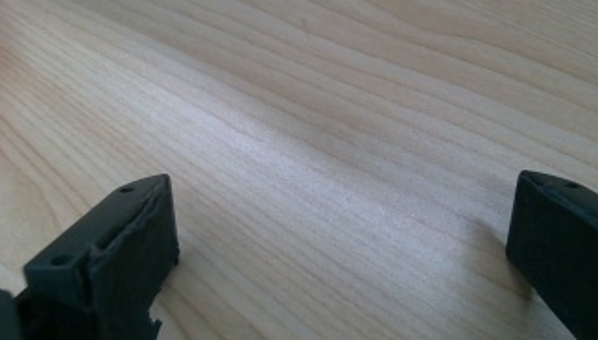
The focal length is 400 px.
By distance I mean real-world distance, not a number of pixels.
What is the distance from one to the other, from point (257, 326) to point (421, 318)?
1.56 inches

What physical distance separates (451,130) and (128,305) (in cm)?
9.7

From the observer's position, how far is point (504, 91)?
0.125m

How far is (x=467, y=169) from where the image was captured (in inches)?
4.48

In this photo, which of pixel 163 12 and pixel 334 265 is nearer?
pixel 334 265

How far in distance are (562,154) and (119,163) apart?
129mm

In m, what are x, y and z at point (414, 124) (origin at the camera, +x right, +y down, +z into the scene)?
(0.035, -0.014, 0.121)

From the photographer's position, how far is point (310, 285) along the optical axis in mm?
100

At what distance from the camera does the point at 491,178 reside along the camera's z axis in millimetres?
112

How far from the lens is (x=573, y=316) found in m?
0.070

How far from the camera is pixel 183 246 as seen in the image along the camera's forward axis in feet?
0.345

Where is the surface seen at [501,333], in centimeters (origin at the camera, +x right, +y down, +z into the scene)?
(4.8, 3.9, 9.5)

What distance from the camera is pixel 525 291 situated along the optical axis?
9.9 cm

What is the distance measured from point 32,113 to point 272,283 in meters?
0.090

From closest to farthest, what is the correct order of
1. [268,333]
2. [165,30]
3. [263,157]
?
[268,333] < [263,157] < [165,30]

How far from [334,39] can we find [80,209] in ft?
0.308

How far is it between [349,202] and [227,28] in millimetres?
75

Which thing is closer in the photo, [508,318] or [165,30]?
[508,318]

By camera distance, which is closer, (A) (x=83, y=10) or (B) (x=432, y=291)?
(B) (x=432, y=291)

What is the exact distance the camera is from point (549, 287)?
0.251 ft

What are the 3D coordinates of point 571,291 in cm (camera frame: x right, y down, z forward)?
(4.9, 2.2, 7.1)

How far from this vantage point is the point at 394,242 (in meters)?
0.105

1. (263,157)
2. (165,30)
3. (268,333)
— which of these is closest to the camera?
(268,333)
